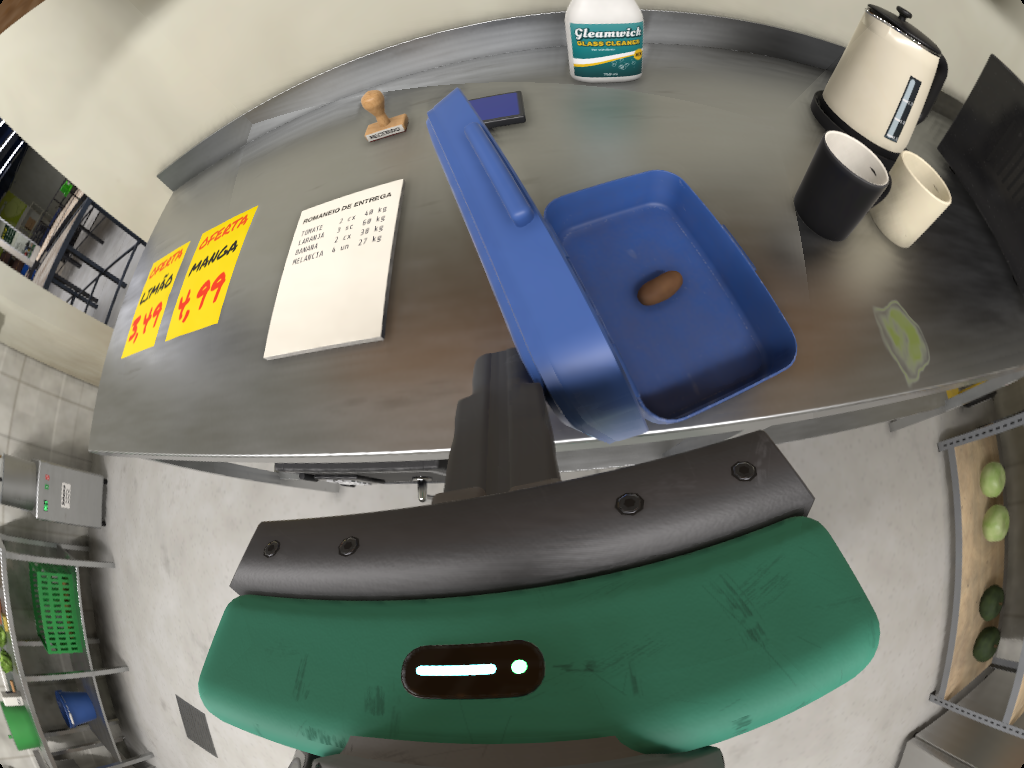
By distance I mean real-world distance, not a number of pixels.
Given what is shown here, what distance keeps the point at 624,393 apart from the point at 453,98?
179 mm

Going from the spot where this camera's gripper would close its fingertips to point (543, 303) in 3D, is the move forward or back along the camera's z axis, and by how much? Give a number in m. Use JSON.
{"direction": "back", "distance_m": 0.033}

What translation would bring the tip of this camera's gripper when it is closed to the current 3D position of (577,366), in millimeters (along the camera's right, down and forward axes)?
(22, -1, -39)

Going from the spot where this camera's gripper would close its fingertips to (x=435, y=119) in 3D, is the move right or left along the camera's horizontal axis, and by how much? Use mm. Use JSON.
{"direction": "left", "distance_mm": 39}

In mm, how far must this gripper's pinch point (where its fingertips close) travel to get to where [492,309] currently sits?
183

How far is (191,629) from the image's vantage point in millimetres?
1147

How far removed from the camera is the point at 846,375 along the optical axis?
251mm

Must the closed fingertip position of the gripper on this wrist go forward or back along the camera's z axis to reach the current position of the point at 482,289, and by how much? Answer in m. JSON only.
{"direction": "forward", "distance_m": 0.181}

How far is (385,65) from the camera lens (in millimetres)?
486

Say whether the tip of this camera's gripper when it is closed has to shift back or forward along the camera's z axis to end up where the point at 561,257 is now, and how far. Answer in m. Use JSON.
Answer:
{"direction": "back", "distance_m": 0.033}

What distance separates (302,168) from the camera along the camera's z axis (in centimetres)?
46.8

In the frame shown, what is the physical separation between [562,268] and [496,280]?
2.6cm

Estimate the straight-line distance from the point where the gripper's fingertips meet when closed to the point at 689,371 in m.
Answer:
0.19

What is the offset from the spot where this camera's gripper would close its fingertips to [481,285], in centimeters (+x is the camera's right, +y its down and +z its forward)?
(-2.5, -8.3, 18.2)

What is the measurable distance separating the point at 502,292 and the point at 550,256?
2.1cm

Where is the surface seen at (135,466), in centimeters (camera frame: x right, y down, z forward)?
(-231.0, 50.6, 150.8)

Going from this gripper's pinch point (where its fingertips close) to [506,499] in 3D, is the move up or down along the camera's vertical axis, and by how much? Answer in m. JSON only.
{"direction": "down", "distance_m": 0.025}

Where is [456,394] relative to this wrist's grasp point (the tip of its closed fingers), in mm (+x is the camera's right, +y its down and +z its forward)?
(-42, 13, 154)

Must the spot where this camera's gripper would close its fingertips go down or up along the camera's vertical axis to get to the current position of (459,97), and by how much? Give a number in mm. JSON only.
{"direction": "up", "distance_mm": 149}

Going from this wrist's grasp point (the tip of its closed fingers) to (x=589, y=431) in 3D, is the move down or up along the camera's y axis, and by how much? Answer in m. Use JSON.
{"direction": "down", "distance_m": 0.023}
